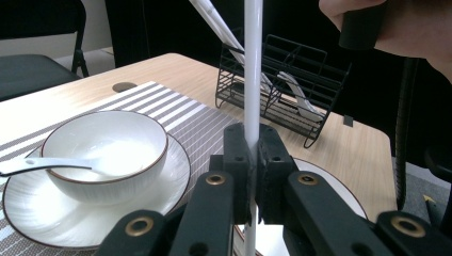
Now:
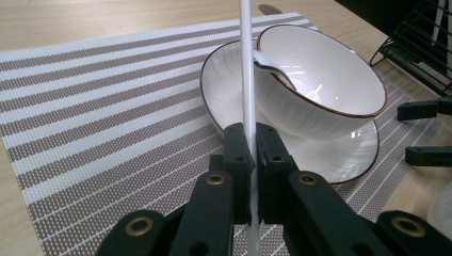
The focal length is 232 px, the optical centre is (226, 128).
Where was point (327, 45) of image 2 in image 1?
[131, 118]
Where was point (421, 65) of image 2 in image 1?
hidden
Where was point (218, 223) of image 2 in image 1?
on the gripper
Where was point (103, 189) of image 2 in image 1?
out of view
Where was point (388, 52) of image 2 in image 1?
[226, 95]
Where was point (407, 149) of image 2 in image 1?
hidden
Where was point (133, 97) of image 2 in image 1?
out of view
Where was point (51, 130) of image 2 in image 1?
out of view
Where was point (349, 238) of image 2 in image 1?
on the gripper
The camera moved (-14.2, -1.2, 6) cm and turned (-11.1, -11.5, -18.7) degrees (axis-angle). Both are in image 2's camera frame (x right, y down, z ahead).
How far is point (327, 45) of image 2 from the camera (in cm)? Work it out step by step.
In image 1: (131, 118)
Lens distortion: small
With the camera's turn undone = (131, 118) rotated by (11.1, 11.5, 18.7) degrees = (194, 52)
Shift in x = 194 - 327 = -133 px
Pixels from centre = 194 - 226 = -32 px
Depth = (focal length * move right - pixels from centre * move ahead) / shift = (232 * (-14.2) - (-32) * 6) / (-133) = (-3294.4 - (-192)) / (-133) = -3102.4 / (-133) = 23.3 cm
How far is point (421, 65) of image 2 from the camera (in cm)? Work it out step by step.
In image 1: hidden, so can't triangulate
Estimated depth: about 38.8 cm
